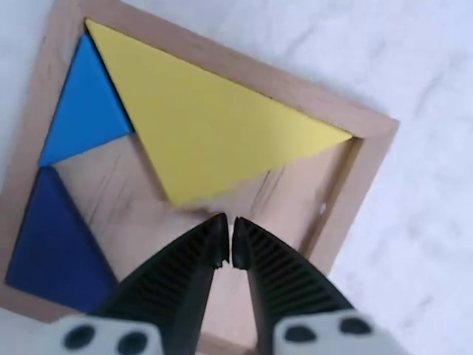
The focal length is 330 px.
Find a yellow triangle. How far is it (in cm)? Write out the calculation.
Pixel: (211, 133)
Edge pixels: (167, 195), (219, 77)
Apparent size = √((219 − 167)² + (195 − 77)²) = 129 px
Real size ≈ 4.7 cm
Depth = focal length × real size / apparent size = 330 × 4.7 / 129 = 12.0 cm
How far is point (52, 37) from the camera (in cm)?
11.7
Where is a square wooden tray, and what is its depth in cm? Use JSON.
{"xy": [307, 201], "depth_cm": 13.2}
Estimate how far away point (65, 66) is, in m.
0.119
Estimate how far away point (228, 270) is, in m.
0.136
